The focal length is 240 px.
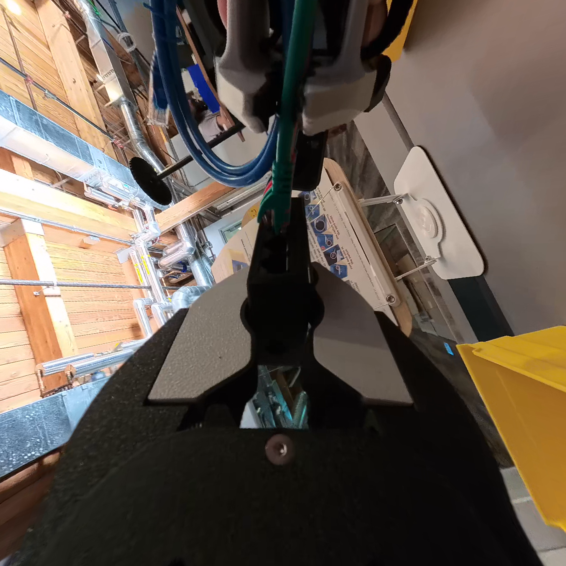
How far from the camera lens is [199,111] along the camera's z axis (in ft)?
7.574

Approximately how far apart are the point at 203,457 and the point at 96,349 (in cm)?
325.1

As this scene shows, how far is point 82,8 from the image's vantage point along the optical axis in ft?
12.926

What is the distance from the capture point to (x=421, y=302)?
297.2 centimetres

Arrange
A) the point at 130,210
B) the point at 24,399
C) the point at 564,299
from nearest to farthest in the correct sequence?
the point at 564,299, the point at 24,399, the point at 130,210

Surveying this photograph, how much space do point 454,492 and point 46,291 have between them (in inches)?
113.81

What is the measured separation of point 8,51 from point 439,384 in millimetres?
5624

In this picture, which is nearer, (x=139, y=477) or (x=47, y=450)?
(x=139, y=477)

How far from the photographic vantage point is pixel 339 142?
3324mm

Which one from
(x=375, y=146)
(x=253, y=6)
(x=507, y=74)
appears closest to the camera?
(x=253, y=6)

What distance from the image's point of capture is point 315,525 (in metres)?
0.040

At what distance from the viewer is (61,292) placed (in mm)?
2457

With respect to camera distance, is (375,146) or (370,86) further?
(375,146)

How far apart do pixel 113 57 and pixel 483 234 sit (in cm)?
611.5

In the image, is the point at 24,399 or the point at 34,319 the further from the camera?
the point at 34,319

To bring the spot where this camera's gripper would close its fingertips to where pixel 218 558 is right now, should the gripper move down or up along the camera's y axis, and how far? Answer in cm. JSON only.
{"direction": "down", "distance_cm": 5.1}

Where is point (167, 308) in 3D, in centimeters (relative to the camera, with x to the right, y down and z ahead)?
(-140.3, 31.4, 288.7)

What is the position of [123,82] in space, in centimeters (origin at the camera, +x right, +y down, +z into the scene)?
(-265.7, -333.4, 395.2)

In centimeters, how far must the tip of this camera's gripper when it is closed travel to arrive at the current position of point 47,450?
212.4

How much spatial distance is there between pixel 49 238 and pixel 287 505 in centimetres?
353.9

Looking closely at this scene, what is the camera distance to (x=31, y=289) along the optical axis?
6.771 feet

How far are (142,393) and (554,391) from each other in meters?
0.399

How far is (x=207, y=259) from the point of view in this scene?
3.979 metres

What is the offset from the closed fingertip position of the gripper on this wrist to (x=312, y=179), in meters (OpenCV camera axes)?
(0.027, -0.083, 0.066)

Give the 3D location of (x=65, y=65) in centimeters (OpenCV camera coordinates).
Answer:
(-342.8, -343.3, 375.0)

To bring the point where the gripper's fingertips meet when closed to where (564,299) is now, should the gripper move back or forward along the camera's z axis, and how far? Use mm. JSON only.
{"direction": "forward", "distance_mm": 102}

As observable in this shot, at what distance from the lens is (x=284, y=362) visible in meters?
0.115
